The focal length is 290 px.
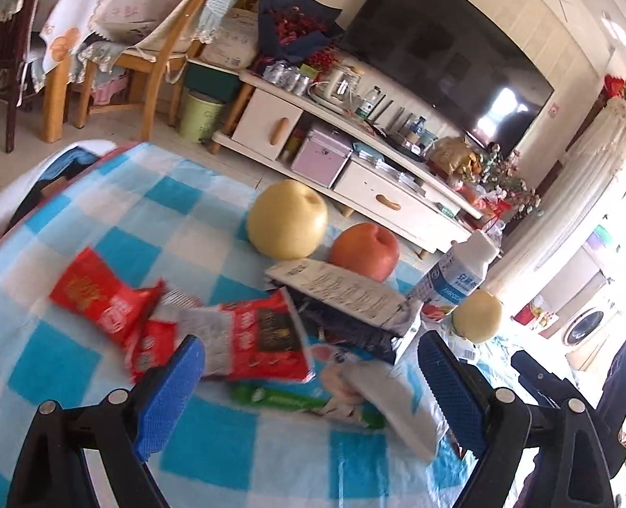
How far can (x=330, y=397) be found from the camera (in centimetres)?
17.2

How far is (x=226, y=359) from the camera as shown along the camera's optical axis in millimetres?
153

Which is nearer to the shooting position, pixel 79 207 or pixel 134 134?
pixel 79 207

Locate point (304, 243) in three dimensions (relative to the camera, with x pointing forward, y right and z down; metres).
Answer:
(0.270, -0.008, -0.010)

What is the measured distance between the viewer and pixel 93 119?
3.410ft

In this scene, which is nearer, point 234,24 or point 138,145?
point 138,145

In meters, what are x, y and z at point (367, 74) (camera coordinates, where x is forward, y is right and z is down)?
(1.290, 0.291, -0.956)

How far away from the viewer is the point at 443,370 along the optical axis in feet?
0.288

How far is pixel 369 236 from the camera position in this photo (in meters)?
0.290

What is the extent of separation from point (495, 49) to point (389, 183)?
108.4 centimetres

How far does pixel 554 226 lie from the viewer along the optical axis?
1281mm

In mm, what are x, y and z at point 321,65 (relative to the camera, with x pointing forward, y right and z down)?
(1211, 43, -944)

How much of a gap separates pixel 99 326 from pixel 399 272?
0.363 meters

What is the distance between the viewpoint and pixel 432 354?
0.098 m

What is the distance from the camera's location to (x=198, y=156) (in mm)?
1247

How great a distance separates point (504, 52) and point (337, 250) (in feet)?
5.703

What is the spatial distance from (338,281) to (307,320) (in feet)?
0.135

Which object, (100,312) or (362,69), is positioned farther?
(362,69)

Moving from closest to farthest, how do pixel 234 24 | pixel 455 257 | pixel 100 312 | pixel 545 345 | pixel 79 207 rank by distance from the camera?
1. pixel 100 312
2. pixel 79 207
3. pixel 455 257
4. pixel 545 345
5. pixel 234 24

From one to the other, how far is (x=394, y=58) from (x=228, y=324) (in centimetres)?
155.6

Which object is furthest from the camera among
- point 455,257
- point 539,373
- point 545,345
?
point 545,345

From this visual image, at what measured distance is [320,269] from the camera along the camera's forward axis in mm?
245

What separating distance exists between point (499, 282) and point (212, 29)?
2146 mm
